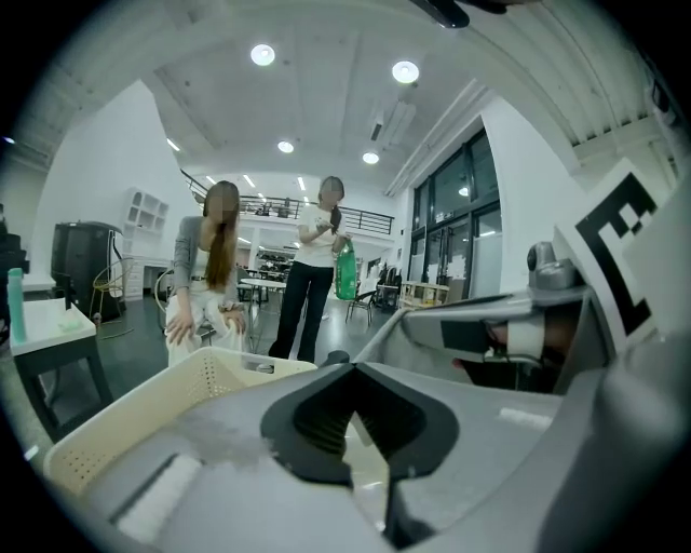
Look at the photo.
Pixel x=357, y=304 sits 121.0 inches from the camera.
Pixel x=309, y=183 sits 216.4 inches from the camera.
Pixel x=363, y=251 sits 239.4 inches from the camera.
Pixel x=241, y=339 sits 27.6 inches from the camera.
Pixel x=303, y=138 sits 155.9 inches from the camera.
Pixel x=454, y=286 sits 120.7 inches from the camera.
